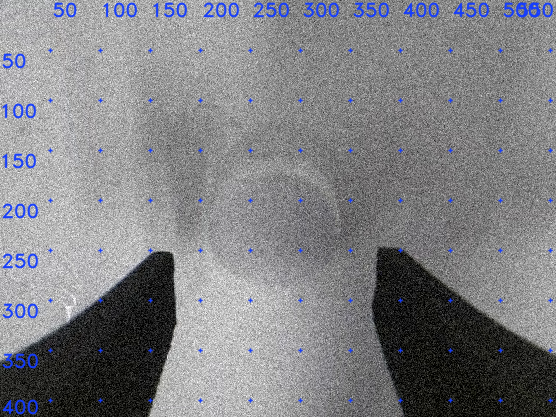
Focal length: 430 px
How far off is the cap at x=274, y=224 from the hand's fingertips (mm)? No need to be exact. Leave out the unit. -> 16
